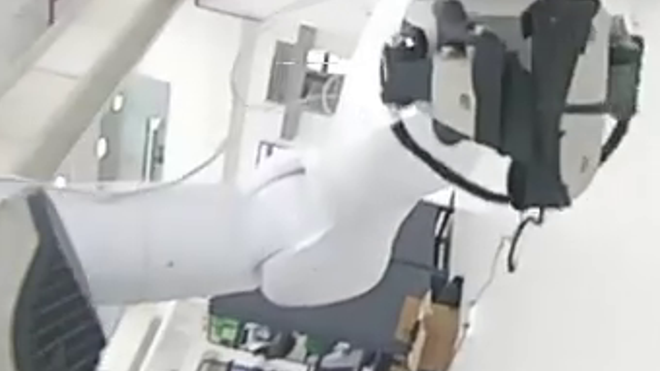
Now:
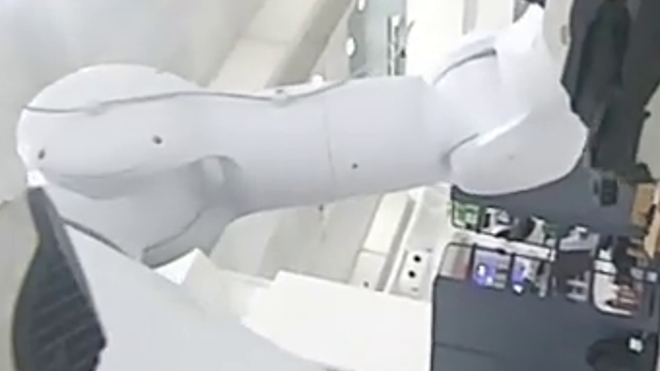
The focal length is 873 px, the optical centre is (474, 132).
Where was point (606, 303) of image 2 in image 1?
out of view
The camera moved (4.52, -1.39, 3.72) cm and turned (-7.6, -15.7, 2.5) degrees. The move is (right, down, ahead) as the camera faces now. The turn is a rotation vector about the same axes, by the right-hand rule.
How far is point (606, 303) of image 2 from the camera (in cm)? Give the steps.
Same point in image 1: out of view, so can't triangulate
Depth by eye ~ 472.1 cm
